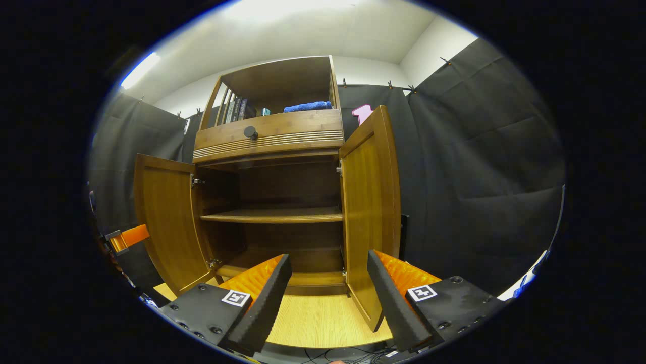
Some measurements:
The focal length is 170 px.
pixel (338, 271) distance to camera (cm) ... 57.0
d_depth(pixel (302, 243), pixel (311, 110)) (cm) ... 34.1
pixel (291, 141) depth (cm) ... 45.9
